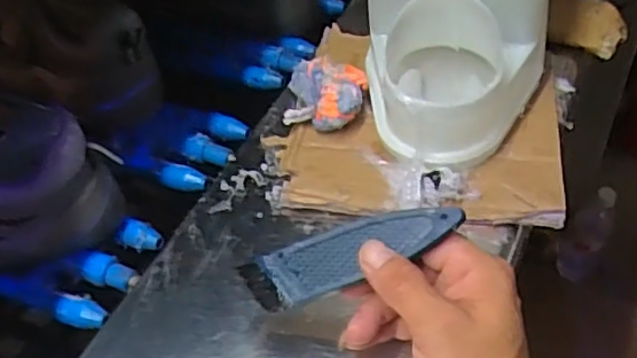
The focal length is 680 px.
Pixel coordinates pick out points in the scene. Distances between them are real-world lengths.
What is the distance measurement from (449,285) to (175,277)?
0.198 m

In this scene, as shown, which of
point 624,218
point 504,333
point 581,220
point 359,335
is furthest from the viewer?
point 624,218

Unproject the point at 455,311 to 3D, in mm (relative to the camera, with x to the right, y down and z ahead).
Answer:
(67, 65, 330)

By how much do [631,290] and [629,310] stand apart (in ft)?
0.143

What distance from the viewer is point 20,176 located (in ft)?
1.454

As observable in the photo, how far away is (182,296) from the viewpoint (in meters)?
0.453

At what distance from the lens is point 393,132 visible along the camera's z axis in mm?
506

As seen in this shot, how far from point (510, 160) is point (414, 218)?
166 mm

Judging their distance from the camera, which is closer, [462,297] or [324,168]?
[462,297]

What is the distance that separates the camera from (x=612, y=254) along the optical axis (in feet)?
4.190

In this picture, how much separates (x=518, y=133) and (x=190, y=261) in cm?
26.5

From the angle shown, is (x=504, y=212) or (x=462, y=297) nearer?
(x=462, y=297)

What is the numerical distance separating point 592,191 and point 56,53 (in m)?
0.845

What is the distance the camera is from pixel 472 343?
1.070 ft

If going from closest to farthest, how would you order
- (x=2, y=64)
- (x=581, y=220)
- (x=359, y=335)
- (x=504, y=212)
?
1. (x=359, y=335)
2. (x=504, y=212)
3. (x=2, y=64)
4. (x=581, y=220)

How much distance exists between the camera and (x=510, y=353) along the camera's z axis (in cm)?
33.3

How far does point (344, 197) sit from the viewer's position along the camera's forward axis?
492 millimetres

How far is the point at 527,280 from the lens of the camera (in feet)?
3.716

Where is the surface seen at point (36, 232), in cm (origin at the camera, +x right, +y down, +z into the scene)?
(-19.9, 3.8, 47.8)

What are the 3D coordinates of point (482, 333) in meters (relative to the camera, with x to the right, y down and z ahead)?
(0.080, 0.075, 0.329)

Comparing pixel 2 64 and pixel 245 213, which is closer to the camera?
pixel 245 213

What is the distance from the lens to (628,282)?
122.4 cm

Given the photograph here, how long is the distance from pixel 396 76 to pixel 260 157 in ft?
0.413
